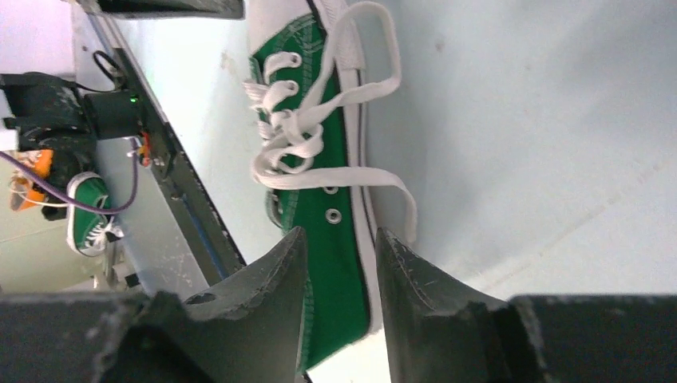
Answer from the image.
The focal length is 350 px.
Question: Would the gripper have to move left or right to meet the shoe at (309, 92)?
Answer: left

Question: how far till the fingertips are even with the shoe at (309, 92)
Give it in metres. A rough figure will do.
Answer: 0.09 metres

